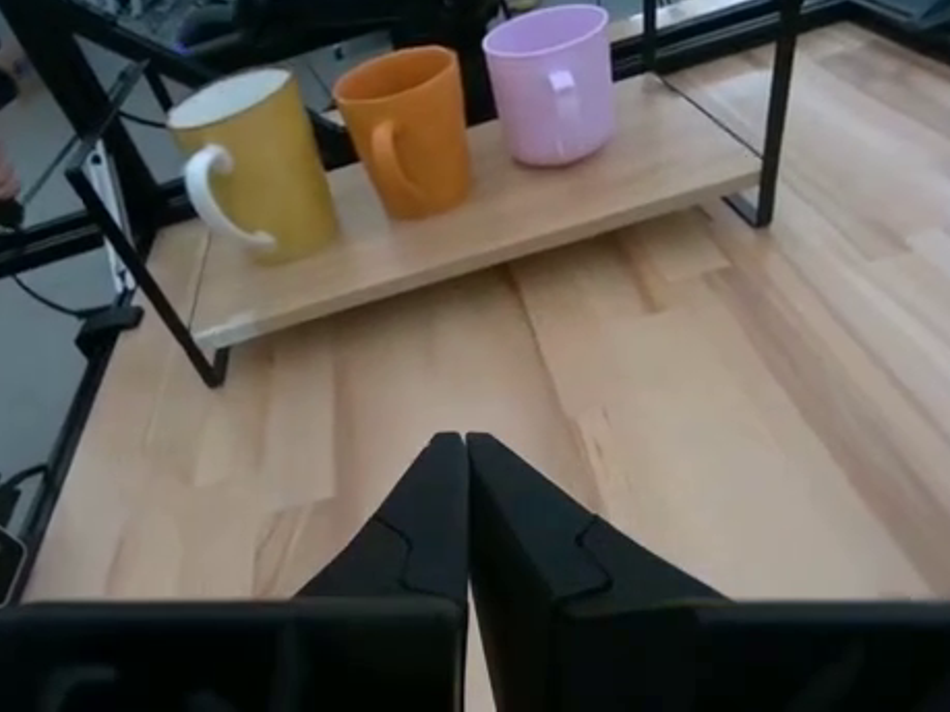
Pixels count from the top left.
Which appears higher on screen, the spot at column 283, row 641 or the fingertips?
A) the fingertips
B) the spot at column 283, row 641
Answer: A) the fingertips
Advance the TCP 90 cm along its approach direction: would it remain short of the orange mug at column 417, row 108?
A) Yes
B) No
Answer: B) No
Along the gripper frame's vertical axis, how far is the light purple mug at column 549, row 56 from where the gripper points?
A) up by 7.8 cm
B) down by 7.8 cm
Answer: A) up by 7.8 cm
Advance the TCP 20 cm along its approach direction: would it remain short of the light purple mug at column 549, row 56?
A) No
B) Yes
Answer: B) Yes
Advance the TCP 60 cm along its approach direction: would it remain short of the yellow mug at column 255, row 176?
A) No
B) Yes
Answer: A) No
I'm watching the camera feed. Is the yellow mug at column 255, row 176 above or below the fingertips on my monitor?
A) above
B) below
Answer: A) above
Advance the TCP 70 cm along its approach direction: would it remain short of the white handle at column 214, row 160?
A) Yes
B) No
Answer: B) No
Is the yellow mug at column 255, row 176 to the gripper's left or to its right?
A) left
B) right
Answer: A) left
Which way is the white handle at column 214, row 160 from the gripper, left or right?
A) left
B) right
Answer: A) left
